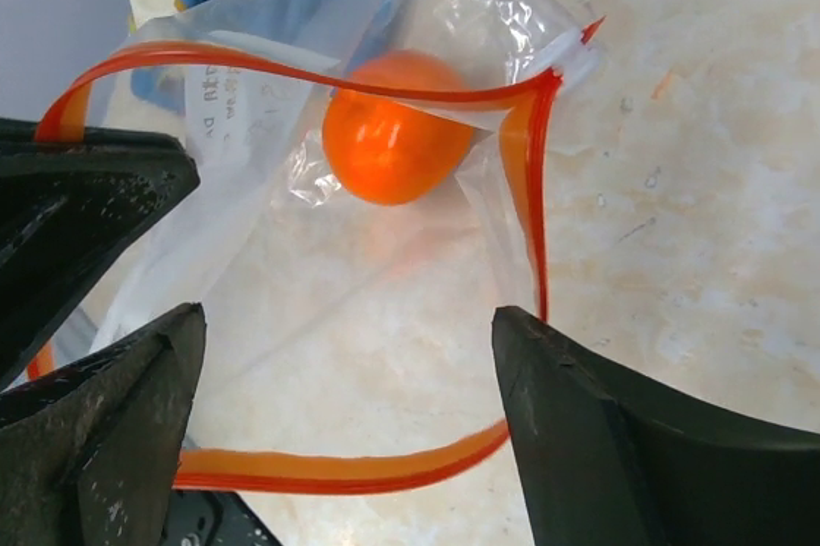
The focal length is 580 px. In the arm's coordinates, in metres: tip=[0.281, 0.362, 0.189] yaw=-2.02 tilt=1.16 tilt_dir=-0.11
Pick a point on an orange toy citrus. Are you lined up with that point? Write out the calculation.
Orange toy citrus: pixel (391, 151)
Where the gripper would land if lowered straight down: (565, 329)
Offset right in the picture ≈ -0.063 m
Offset up in the picture ≈ 0.089 m
Picture right, in the arm's axes = (cos(yaw), sin(yaw)) = (cos(-2.02), sin(-2.02)) = (-0.434, -0.901)
Picture up, in the arm's axes = (-sin(yaw), cos(yaw)) = (0.901, -0.434)
Move = offset right · picture right + offset up · picture up = -0.063 · (-0.434, -0.901) + 0.089 · (0.901, -0.434) = (0.108, 0.018) m
Target = tip + move = (0.281, 0.362) + (0.108, 0.018) = (0.389, 0.380) m
Distance to move = √(0.108² + 0.018²) = 0.109 m
Lined up (within 0.02 m)? 0.109 ≥ 0.02, so no
